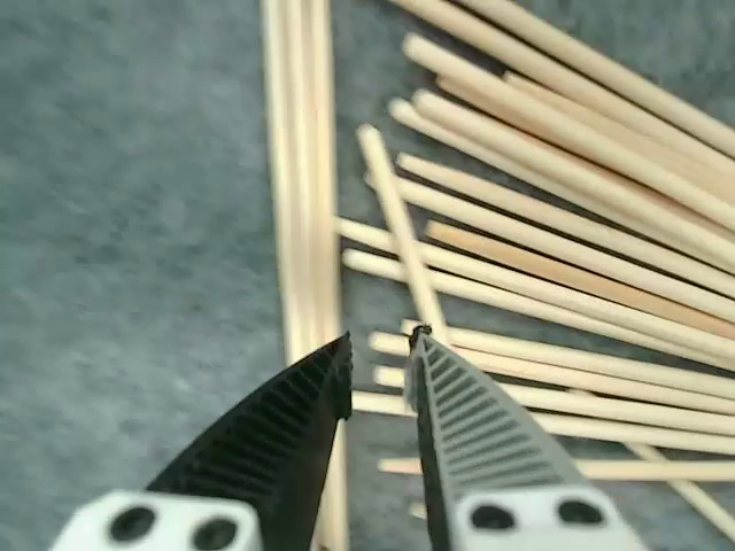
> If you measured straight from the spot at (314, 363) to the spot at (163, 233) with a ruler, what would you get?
70mm
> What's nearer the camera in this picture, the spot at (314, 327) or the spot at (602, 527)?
The spot at (602, 527)
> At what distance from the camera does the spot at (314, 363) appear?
123mm
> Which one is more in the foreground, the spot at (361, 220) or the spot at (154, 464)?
The spot at (361, 220)
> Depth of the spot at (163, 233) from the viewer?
159mm
